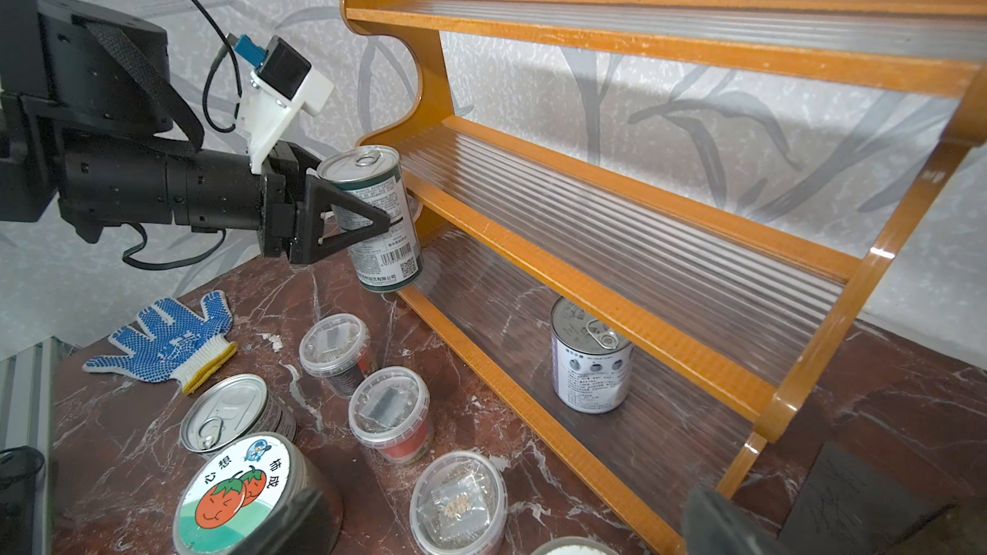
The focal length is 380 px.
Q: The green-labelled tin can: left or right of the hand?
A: left
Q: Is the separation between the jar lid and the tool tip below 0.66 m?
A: Yep.
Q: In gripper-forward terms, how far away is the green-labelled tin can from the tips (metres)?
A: 0.298
